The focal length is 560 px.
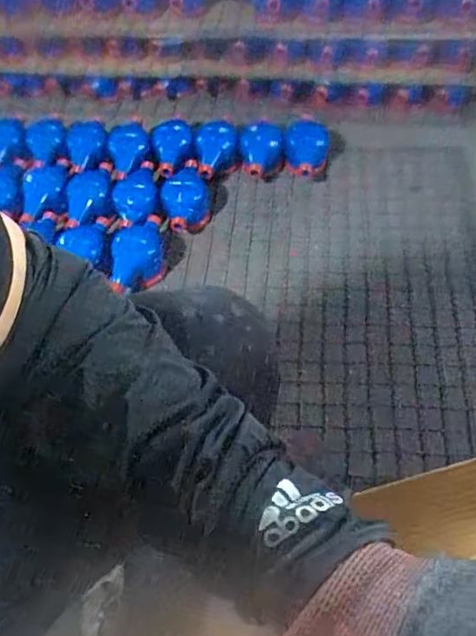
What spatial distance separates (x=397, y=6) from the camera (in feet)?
3.122

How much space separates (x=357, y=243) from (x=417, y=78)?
384 mm

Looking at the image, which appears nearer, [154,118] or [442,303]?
[442,303]

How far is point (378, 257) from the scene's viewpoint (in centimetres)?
96.7

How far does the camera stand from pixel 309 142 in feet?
3.530

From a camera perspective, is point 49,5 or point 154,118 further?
point 154,118

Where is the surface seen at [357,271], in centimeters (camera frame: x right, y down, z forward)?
(20.8, -8.0, 95.7)

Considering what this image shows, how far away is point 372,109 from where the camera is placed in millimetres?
1131

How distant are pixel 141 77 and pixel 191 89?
0.360ft

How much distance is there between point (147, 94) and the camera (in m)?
1.231

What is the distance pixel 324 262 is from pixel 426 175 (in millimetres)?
288

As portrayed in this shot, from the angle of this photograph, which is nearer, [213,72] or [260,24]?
[260,24]

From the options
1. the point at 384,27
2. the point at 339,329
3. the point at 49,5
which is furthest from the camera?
the point at 49,5

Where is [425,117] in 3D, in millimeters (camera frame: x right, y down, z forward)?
(383, -411, 1116)

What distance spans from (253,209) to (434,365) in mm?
445

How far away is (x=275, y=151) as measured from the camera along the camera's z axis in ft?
3.563

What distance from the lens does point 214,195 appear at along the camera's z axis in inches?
40.81

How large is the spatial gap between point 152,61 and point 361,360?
0.770 meters

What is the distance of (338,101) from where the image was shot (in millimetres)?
1155

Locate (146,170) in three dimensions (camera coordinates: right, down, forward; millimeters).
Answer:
(-167, -270, 1021)

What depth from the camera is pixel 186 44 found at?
1105 millimetres

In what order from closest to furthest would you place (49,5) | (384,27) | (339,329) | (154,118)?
1. (339,329)
2. (384,27)
3. (49,5)
4. (154,118)

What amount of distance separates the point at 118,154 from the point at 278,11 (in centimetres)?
40.7
